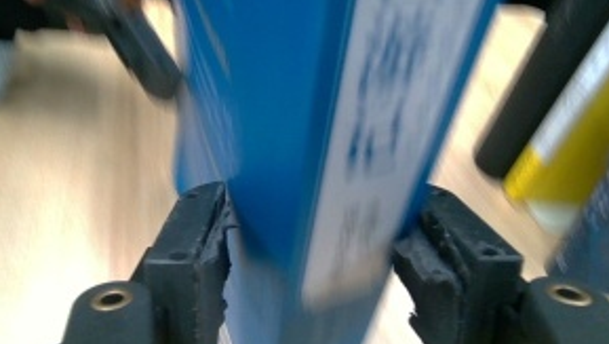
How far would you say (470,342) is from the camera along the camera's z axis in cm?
7.4

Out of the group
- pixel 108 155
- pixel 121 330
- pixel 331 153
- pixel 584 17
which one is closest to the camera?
pixel 121 330

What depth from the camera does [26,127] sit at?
296 mm

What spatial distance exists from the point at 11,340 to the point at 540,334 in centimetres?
21.5

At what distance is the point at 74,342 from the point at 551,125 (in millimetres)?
292

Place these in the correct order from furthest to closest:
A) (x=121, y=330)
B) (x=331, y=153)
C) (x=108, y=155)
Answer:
(x=108, y=155), (x=331, y=153), (x=121, y=330)

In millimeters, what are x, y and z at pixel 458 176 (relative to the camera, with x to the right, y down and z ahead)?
(108, 3, 331)

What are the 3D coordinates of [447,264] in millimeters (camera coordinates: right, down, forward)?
(24, 16, 79)

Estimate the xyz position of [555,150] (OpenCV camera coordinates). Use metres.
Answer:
(0.151, -0.012, 0.285)

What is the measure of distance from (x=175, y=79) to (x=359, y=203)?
0.135 meters

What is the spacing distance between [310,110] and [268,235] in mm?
27

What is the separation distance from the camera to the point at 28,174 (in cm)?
26.6

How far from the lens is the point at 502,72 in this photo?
18.20 inches

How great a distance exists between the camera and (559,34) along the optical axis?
10.75 inches

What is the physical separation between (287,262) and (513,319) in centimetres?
4.6

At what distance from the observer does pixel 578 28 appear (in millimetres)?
263

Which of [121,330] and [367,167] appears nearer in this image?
[121,330]

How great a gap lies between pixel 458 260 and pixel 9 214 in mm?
253

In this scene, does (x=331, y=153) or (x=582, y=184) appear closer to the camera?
(x=331, y=153)

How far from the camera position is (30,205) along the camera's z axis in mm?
250

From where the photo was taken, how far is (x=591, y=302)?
0.213ft

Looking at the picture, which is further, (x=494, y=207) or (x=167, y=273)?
(x=494, y=207)

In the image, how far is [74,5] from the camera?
0.685ft
